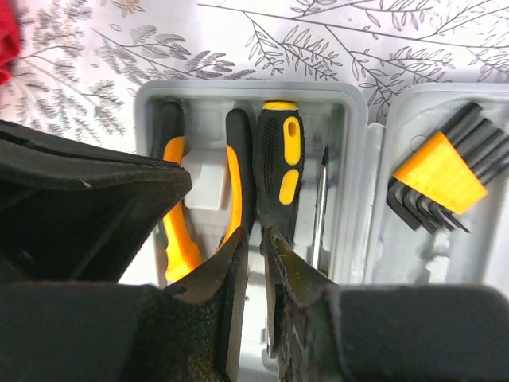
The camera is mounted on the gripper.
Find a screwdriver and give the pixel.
[278, 151]
